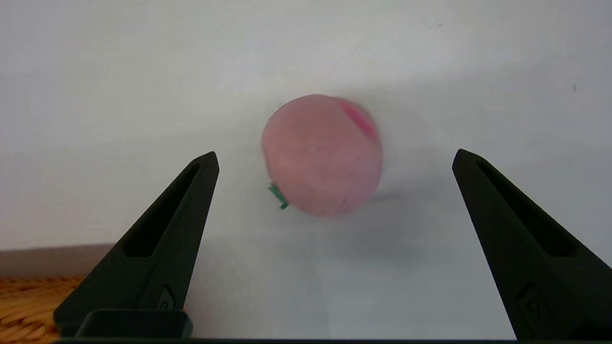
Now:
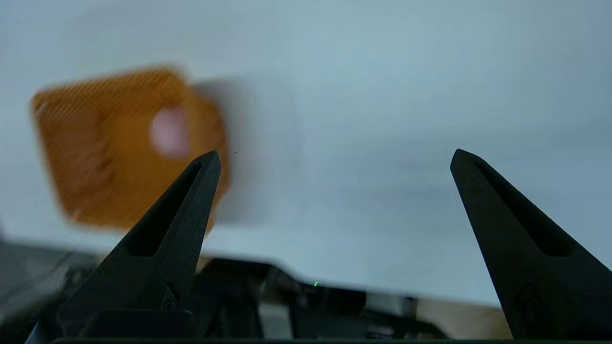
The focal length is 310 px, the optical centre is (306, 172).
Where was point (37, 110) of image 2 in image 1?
out of view
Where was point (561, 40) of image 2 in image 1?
out of view
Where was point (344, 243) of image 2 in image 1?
out of view
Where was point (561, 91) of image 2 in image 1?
out of view
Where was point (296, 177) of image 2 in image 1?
out of view
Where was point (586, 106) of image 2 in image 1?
out of view
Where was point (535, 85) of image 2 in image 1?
out of view
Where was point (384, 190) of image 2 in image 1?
out of view
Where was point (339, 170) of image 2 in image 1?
out of view
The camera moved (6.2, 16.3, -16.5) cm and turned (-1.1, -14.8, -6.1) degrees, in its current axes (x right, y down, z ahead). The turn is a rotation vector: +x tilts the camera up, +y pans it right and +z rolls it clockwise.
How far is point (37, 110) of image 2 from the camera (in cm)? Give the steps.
Same point in image 1: out of view, so can't triangulate
Depth: about 40.2 cm
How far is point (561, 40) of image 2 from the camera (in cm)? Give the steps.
Same point in image 1: out of view, so can't triangulate
Depth: about 26.8 cm
